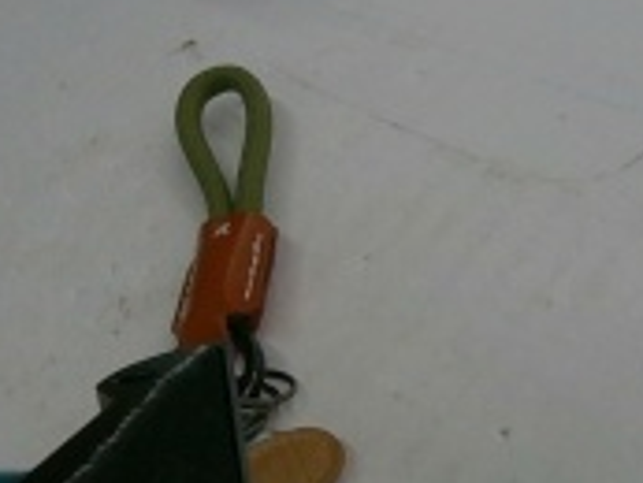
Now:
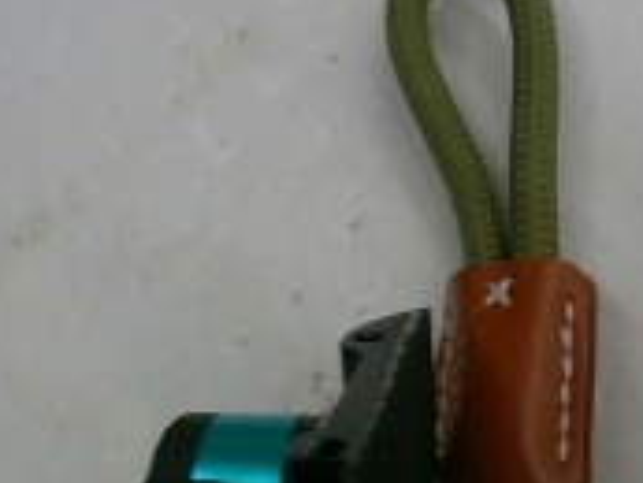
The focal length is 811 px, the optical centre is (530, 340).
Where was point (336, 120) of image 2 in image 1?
[146, 177]
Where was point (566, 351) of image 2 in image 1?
[255, 253]
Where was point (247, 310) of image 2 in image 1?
[83, 274]
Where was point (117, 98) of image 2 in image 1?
[11, 179]
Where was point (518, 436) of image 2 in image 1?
[219, 290]
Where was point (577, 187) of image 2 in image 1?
[280, 195]
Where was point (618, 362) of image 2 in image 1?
[293, 272]
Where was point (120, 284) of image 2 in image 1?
[5, 271]
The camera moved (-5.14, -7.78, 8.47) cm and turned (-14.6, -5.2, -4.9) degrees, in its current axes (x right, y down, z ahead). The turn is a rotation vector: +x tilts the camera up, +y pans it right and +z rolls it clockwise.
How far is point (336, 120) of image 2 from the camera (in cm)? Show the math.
In image 1: (146, 177)
Lens distortion: small
Without the rotation = (146, 177) rotated by (14.6, 5.2, 4.9) degrees = (227, -76)
Shift in y = -76 − 120 = -196 px
Pixels from centre = -76 − 340 = -416 px
Depth = (focal length × move down − pixels from centre × move ahead) / shift = (811 × (-7.78) − (-416) × 8.47) / (-196) = (-6309.58 − (-3523.52)) / (-196) = -2786.06 / (-196) = 14.2 cm
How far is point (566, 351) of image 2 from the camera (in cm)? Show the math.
In image 1: (255, 253)
Lens distortion: small
Without the rotation = (255, 253) rotated by (14.6, 5.2, 4.9) degrees = (338, 17)
Shift in y = 17 − 351 = -334 px
Pixels from centre = 17 − 340 = -323 px
Depth = (focal length × move down − pixels from centre × move ahead) / shift = (811 × (-7.78) − (-323) × 8.47) / (-334) = (-6309.58 − (-2735.81)) / (-334) = -3573.77 / (-334) = 10.7 cm
